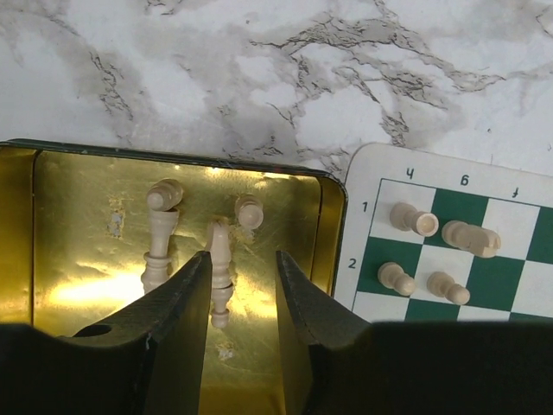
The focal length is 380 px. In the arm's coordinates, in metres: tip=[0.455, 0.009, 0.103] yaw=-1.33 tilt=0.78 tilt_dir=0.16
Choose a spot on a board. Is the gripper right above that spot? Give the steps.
Board: at (551, 215)
Going straight down, the gripper lands at: (237, 229)
Error right in the image ≈ 0.208 m
Error up in the image ≈ 0.007 m
Image right, in the arm's axes = (cos(yaw), sin(yaw)) = (cos(-1.33), sin(-1.33)) = (0.238, -0.971)
Image up, in the arm's axes = (-sin(yaw), cos(yaw)) = (0.971, 0.238)
Move = error right × image right + error up × image up = 0.208 × (0.238, -0.971) + 0.007 × (0.971, 0.238) = (0.056, -0.200) m
New position = tip + move = (0.455, 0.009) + (0.056, -0.200) = (0.511, -0.191) m
Distance to move = √(0.056² + (-0.200)²) = 0.208 m
Lined up (within 0.02 m)? 0.208 ≥ 0.02, so no
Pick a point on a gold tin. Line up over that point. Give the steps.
Gold tin: at (62, 209)
Going straight down, the gripper lands at: (237, 229)
Error right in the image ≈ -0.103 m
Error up in the image ≈ 0.013 m
Image right, in the arm's axes = (cos(yaw), sin(yaw)) = (cos(-1.33), sin(-1.33)) = (0.238, -0.971)
Image up, in the arm's axes = (-sin(yaw), cos(yaw)) = (0.971, 0.238)
Move = error right × image right + error up × image up = -0.103 × (0.238, -0.971) + 0.013 × (0.971, 0.238) = (-0.012, 0.103) m
New position = tip + move = (0.455, 0.009) + (-0.012, 0.103) = (0.443, 0.112) m
Distance to move = √((-0.012)² + 0.103²) = 0.104 m
Lined up before the move (within 0.02 m)? 0.104 ≥ 0.02, so no
